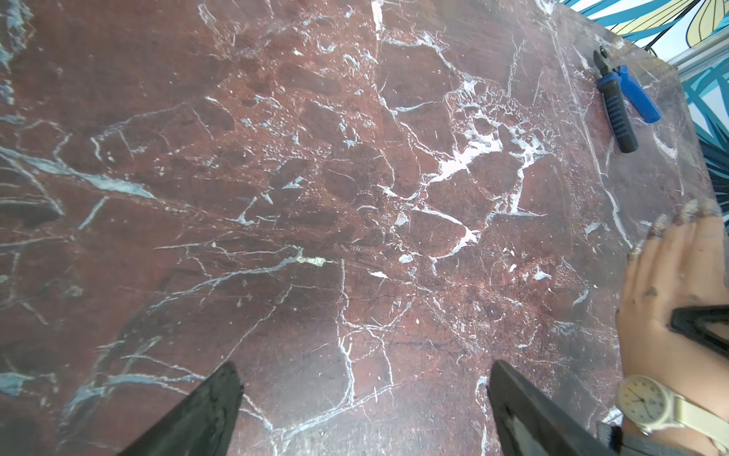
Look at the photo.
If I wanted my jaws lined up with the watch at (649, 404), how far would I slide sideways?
About 229 millimetres to the right, I think.

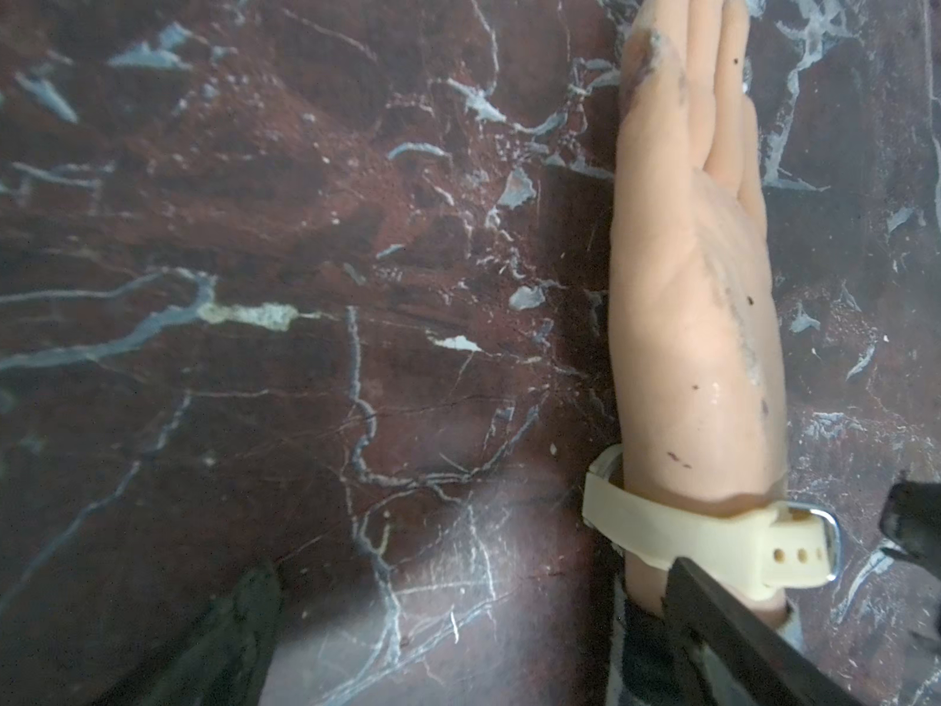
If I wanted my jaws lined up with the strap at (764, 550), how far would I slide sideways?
About 70 millimetres to the right, I think.

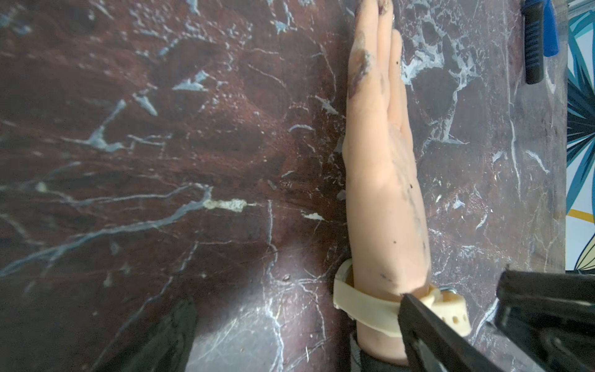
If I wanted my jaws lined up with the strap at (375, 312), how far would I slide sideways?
About 41 millimetres to the right, I think.

